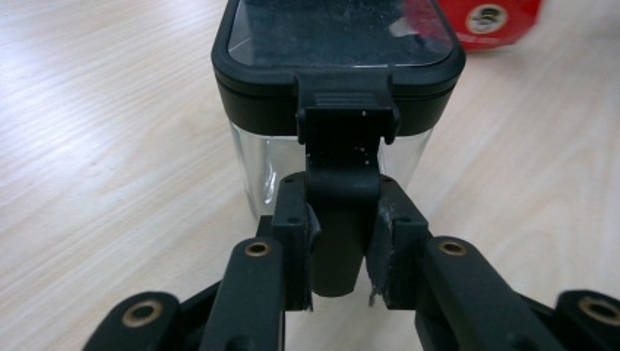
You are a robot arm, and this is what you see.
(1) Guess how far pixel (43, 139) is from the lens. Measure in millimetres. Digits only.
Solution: 186
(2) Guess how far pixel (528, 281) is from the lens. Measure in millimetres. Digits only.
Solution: 140
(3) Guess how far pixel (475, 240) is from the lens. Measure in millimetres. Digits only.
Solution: 152
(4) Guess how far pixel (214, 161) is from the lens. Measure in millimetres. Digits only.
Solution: 179
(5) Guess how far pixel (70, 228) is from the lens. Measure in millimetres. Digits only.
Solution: 150
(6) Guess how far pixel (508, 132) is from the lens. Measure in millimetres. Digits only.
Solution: 199
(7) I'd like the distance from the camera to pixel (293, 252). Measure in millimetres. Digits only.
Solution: 74
